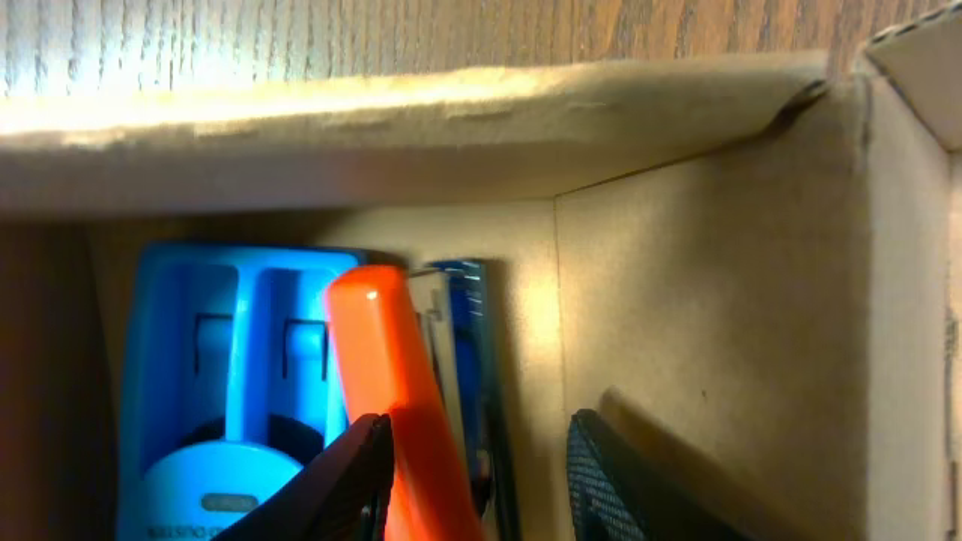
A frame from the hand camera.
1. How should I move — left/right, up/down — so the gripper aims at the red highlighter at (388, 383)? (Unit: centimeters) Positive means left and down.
(1.9, -0.6)
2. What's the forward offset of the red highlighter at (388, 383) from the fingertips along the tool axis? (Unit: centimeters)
1.2
